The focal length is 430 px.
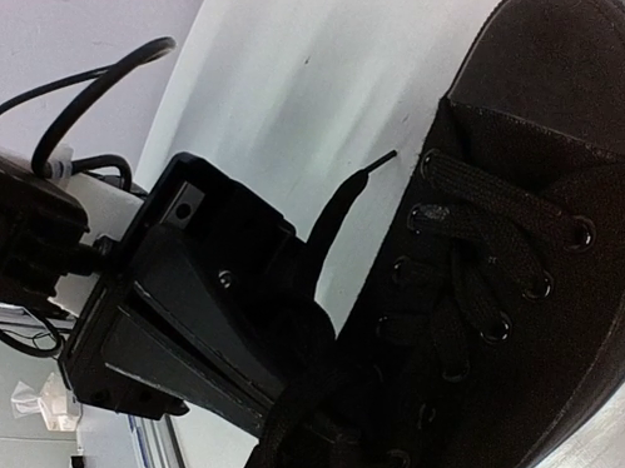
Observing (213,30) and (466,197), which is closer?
(466,197)

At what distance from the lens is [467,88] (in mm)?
115

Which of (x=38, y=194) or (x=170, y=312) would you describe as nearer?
(x=38, y=194)

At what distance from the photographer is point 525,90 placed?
98mm

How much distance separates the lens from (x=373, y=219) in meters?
0.202

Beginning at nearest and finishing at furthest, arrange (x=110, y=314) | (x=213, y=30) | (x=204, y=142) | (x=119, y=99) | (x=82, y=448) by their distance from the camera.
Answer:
(x=110, y=314) < (x=204, y=142) < (x=213, y=30) < (x=119, y=99) < (x=82, y=448)

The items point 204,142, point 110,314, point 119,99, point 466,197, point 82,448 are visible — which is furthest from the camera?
point 82,448

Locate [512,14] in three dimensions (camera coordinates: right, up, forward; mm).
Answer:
(58, 63, 104)

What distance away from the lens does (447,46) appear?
0.586ft

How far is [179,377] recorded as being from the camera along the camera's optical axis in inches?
4.48

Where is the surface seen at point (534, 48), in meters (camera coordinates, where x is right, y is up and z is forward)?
(0.059, 0.049, 0.097)

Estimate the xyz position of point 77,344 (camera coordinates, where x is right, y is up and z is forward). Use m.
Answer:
(-0.084, -0.039, 0.135)

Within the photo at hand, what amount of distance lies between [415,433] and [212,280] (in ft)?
0.243

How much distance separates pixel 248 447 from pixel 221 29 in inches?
15.88

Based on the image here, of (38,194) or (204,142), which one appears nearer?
(38,194)

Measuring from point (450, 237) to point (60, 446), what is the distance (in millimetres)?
1993

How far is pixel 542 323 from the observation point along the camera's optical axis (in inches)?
3.79

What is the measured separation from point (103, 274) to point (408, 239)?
0.353ft

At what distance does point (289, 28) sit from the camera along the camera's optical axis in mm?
301

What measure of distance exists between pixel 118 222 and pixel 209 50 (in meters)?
0.347

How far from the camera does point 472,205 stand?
106mm

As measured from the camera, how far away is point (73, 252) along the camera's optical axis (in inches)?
4.41

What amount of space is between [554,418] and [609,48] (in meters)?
0.094
